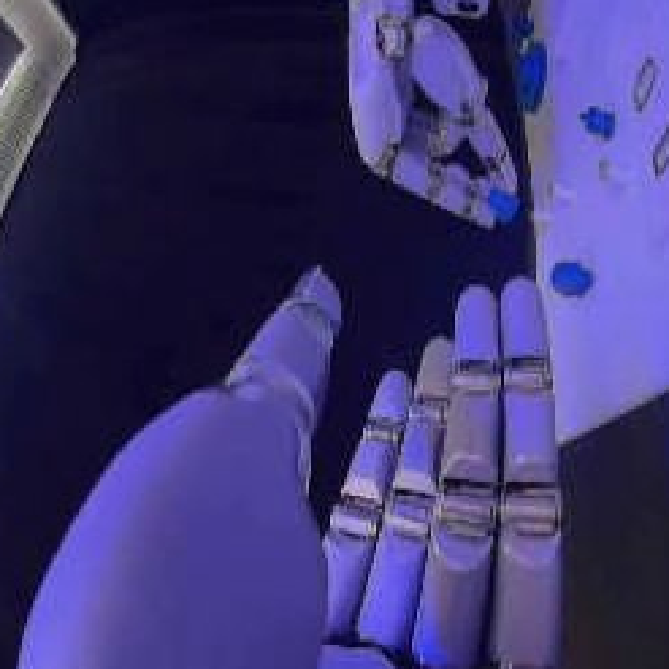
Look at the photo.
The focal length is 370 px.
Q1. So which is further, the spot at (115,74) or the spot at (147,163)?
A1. The spot at (115,74).

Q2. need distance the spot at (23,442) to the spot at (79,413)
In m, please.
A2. 0.222m.

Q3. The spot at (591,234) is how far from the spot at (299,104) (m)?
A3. 0.806m.

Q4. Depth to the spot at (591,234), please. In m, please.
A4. 0.215m.

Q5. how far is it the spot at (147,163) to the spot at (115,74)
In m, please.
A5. 0.576m.

